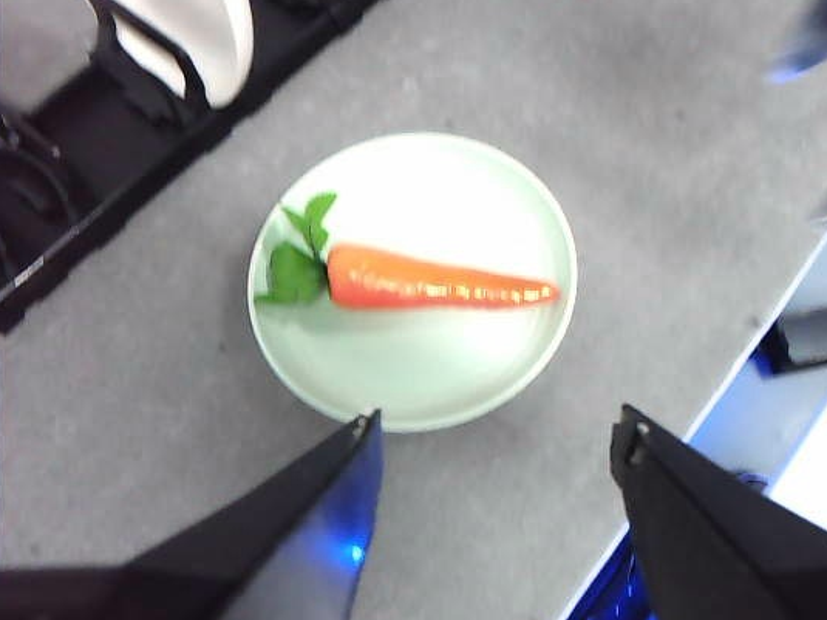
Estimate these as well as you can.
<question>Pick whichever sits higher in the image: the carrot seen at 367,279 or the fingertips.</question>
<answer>In the image, the carrot seen at 367,279 appears higher than the fingertips.</answer>
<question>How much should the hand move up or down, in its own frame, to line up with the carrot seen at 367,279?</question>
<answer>The gripper should go 7.1 cm down.</answer>
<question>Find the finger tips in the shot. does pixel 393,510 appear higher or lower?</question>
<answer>Pixel 393,510 is lower in the shot.</answer>
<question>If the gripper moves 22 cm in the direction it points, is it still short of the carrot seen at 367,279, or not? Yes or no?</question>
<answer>Yes</answer>
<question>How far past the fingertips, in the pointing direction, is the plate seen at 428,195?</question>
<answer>About 35.5 cm.</answer>
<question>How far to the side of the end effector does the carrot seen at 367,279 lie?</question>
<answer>Approximately 8.0 cm left.</answer>
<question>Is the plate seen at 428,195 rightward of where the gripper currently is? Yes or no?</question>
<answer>No</answer>
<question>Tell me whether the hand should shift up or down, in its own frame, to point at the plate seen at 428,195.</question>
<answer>It's down.</answer>
